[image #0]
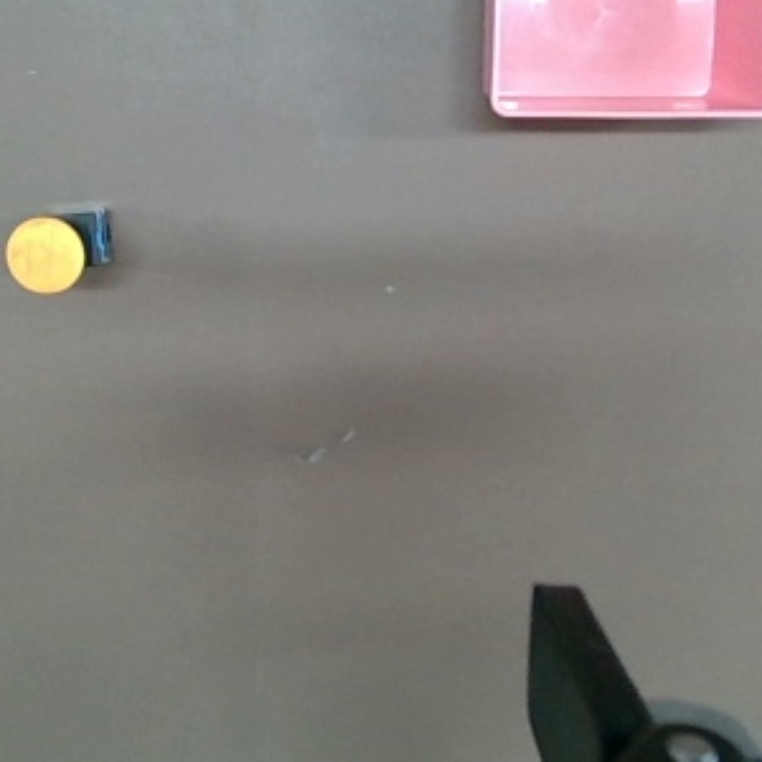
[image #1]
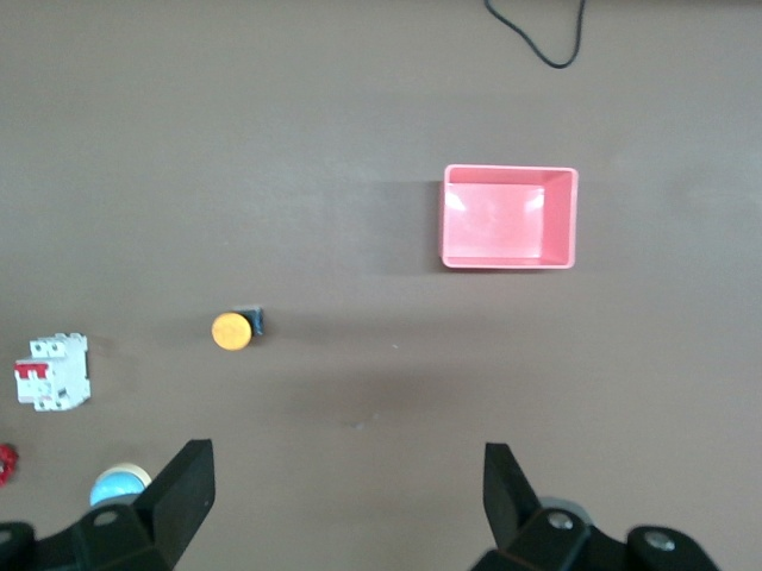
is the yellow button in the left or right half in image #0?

Left.

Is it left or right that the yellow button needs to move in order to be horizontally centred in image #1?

Right.

